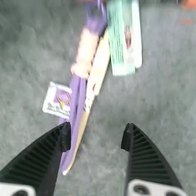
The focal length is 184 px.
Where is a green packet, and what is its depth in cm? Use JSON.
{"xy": [124, 36], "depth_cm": 15.3}
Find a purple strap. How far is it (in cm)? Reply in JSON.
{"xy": [75, 102], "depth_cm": 17.4}
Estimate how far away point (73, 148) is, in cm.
18.4
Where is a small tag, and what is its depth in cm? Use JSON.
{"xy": [56, 100], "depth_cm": 17.8}
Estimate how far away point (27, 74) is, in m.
0.172
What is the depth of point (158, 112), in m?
0.191
